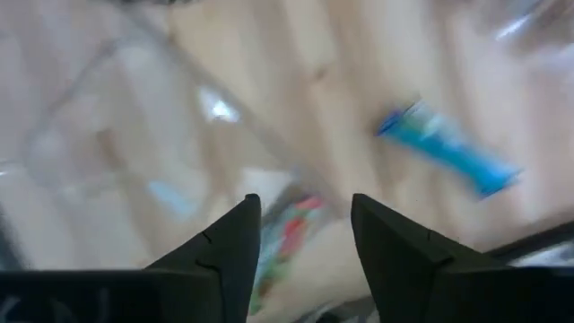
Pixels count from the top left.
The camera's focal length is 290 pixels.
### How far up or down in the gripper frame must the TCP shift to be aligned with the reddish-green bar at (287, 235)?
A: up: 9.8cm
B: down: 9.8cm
B

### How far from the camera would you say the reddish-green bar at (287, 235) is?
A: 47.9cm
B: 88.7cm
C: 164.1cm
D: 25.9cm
D

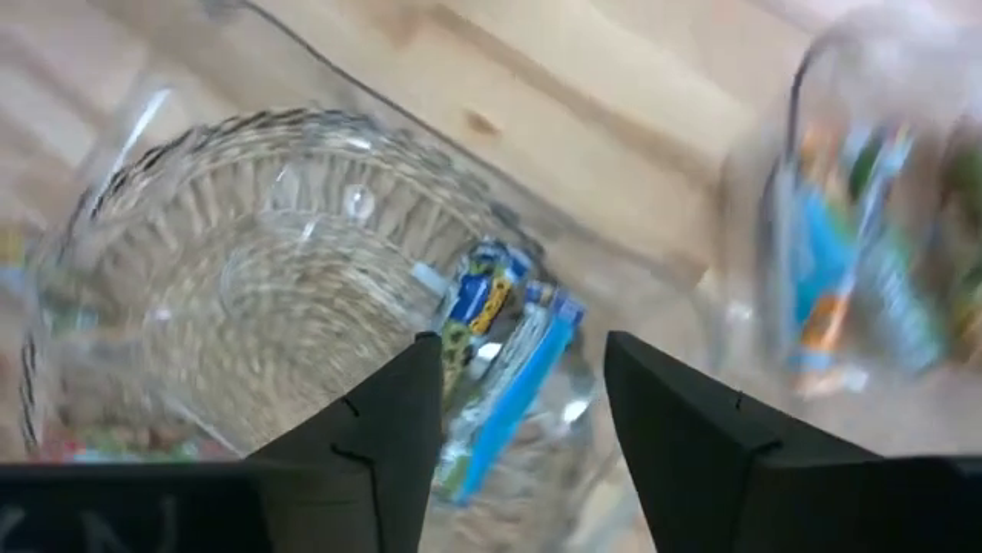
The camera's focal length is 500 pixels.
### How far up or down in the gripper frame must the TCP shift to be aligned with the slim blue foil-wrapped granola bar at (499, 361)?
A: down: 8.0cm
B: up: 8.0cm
A

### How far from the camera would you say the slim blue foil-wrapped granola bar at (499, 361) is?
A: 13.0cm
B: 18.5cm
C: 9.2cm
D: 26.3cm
D

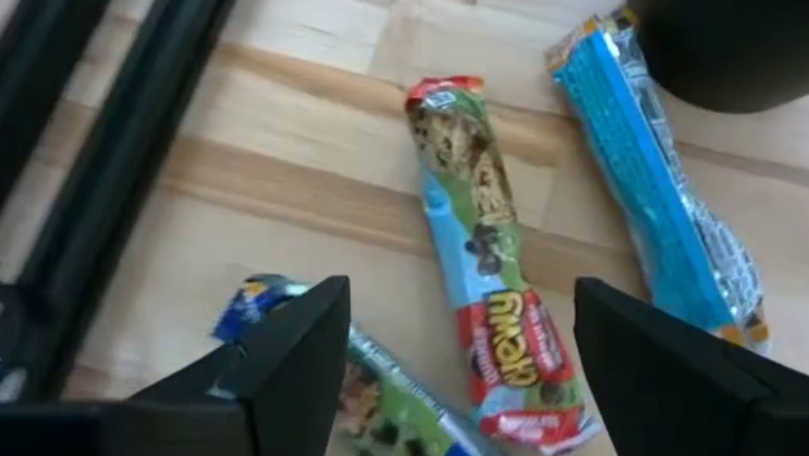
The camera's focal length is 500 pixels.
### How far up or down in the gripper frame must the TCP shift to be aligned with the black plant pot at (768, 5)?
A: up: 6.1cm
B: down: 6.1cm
A

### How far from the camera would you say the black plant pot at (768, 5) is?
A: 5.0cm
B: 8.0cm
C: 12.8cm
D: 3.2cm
C

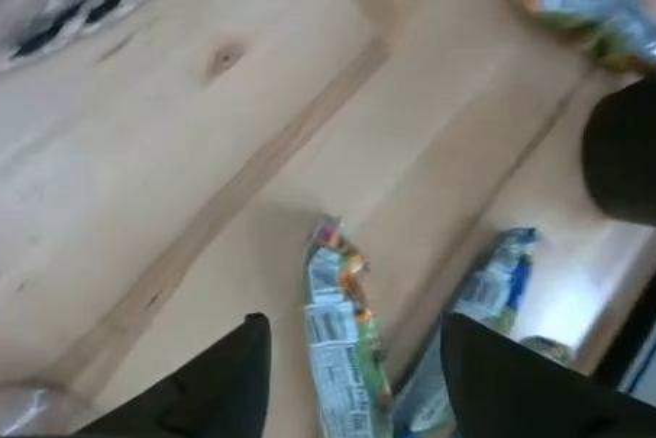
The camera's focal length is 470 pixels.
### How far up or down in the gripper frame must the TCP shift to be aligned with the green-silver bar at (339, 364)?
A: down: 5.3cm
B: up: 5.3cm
A

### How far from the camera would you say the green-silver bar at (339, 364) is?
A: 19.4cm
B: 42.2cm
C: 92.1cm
A

